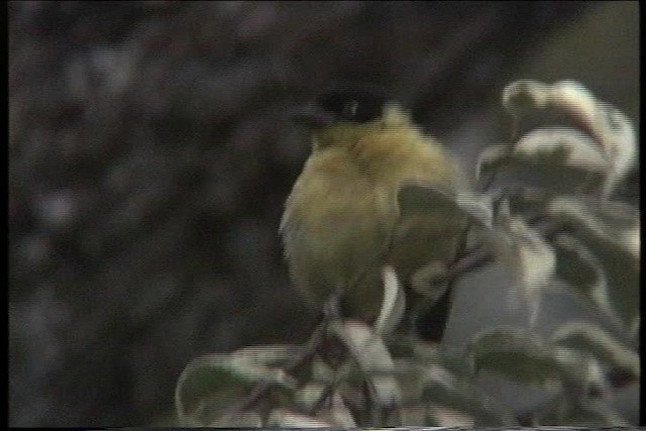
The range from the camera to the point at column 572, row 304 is 337 mm.
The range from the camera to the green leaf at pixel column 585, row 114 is 339 mm.
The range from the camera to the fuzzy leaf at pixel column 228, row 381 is 338 mm.
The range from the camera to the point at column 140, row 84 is 341 mm.
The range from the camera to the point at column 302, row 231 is 340 mm.
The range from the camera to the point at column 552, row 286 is 337 mm.
